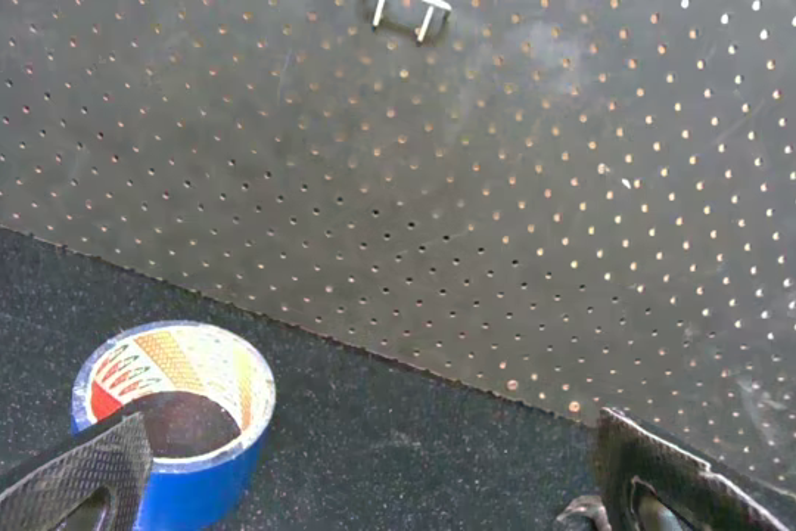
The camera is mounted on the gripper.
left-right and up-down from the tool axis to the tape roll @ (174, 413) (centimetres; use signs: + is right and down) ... (-11.3, 12.4)
